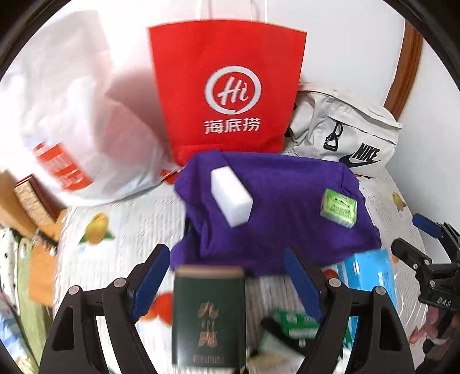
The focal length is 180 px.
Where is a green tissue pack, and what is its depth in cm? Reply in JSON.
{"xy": [338, 208], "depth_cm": 27.2}
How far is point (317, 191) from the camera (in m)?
0.321
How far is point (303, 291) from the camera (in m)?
0.078
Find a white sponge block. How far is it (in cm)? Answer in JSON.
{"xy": [231, 198], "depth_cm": 23.5}
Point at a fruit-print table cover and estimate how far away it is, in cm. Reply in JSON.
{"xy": [126, 230], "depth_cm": 26.5}
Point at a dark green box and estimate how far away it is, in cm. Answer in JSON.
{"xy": [208, 316], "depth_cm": 15.2}
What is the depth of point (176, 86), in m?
0.208
